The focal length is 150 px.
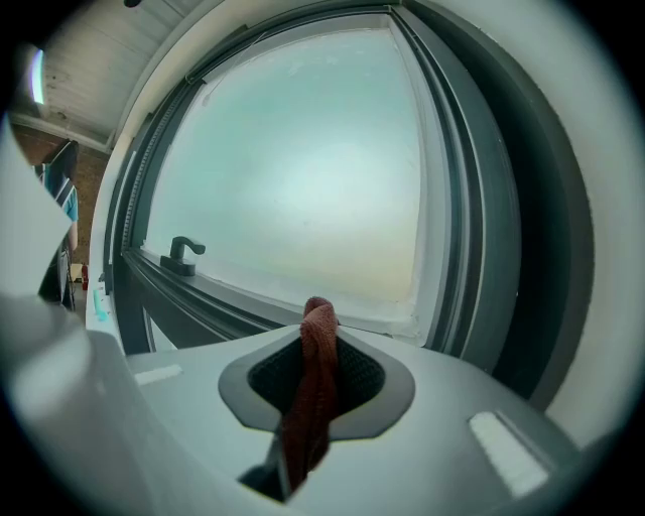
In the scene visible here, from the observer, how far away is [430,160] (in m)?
0.132

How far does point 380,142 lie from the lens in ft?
0.530

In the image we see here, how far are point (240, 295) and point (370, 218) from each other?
181mm

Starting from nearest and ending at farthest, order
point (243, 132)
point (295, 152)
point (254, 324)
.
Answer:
point (254, 324), point (295, 152), point (243, 132)

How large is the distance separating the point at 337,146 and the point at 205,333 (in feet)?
0.843

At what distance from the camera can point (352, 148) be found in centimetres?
17.1

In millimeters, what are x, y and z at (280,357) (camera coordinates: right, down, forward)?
(-22, 53, 68)

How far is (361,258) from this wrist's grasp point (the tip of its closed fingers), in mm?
87

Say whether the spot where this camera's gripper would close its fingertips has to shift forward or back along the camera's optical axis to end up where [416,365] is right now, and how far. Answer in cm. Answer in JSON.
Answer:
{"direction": "back", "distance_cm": 5.4}

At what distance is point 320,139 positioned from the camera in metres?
0.183

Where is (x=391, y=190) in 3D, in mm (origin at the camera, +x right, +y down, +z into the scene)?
(77, -70, 157)

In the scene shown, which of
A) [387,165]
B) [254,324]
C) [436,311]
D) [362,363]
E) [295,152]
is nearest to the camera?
[362,363]

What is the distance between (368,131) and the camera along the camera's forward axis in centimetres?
16.6

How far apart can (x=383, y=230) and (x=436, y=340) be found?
11.4 centimetres

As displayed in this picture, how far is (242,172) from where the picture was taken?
21.6 centimetres

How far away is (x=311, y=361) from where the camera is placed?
0.083 meters

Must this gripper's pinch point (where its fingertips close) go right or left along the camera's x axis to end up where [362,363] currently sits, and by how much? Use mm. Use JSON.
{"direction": "right", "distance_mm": 27}

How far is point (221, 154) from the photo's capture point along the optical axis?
0.240 metres

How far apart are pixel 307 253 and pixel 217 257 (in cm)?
15.8

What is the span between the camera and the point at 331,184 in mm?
176

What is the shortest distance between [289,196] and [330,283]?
122 millimetres

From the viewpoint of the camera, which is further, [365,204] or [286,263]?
[286,263]

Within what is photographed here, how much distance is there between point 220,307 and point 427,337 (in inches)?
7.72

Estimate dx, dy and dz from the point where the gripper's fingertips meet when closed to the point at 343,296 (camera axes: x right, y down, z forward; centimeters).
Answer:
(2.9, -0.5, 5.7)

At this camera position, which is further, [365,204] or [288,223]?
[288,223]

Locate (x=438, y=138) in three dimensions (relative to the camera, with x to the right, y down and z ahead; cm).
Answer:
(11.6, -11.5, 10.9)

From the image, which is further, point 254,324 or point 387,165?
point 387,165
